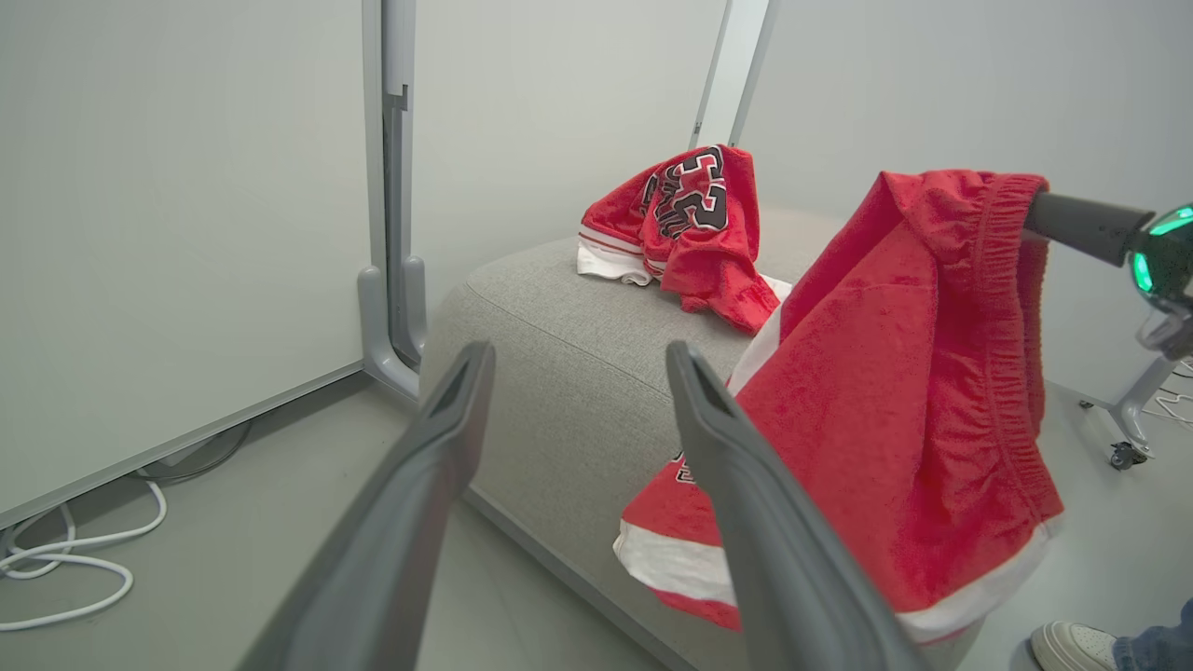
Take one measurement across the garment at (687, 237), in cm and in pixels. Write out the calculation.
True size ≈ 14.6 cm
Opposite edges: (669, 291), (720, 145)
Apparent size = sqrt((720 - 669)^2 + (291 - 145)^2) = 155 px
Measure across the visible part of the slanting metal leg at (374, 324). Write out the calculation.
True size ≈ 19.0 cm
Opposite edges: (358, 278), (397, 390)
Apparent size = sqrt((397 - 358)^2 + (390 - 278)^2) = 119 px
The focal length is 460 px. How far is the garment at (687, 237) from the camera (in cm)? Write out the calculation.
Depth = focal length * true size / apparent size = 460 * 14.6 / 155 = 43.3 cm
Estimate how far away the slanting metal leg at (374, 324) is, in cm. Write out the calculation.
Depth = focal length * true size / apparent size = 460 * 19.0 / 119 = 73.4 cm
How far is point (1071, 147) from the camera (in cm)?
101.5
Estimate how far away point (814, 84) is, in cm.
124.7
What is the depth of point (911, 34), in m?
1.095
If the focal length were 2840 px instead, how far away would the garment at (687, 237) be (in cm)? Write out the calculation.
Depth = focal length * true size / apparent size = 2840 * 14.6 / 155 = 267.5 cm
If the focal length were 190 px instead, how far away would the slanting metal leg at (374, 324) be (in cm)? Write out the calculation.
Depth = focal length * true size / apparent size = 190 * 19.0 / 119 = 30.3 cm
